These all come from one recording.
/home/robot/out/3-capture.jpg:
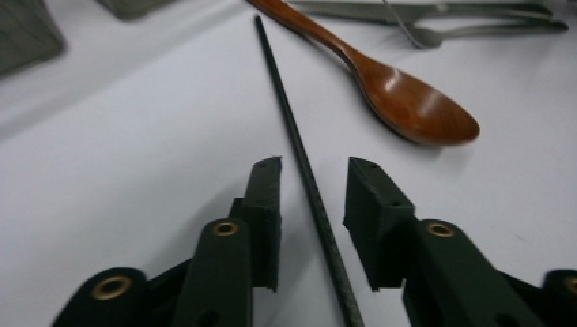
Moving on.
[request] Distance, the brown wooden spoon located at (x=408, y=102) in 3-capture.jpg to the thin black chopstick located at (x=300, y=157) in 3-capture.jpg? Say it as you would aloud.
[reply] Seven centimetres.
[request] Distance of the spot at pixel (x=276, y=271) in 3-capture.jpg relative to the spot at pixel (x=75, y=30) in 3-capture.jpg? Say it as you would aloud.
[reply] Seventeen centimetres.
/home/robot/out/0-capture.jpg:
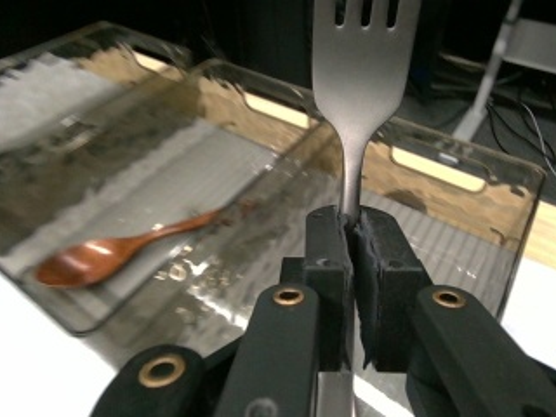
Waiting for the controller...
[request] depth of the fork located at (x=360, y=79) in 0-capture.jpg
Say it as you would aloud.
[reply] Eight centimetres.
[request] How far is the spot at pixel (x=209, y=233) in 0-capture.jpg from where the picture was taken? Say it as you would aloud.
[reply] Twenty-four centimetres.
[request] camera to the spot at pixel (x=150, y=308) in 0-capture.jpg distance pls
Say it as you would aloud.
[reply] Twenty-three centimetres.
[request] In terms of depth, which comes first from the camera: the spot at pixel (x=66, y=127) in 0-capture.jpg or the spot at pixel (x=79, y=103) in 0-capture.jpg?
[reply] The spot at pixel (x=66, y=127) in 0-capture.jpg.
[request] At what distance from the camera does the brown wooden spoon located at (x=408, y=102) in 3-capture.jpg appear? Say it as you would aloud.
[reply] Sixteen centimetres.
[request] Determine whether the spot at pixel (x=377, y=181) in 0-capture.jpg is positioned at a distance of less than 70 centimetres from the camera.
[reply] Yes.
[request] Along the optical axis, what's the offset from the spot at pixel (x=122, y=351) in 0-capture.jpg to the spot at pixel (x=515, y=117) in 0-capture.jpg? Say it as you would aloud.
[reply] One hundred twenty-one centimetres.
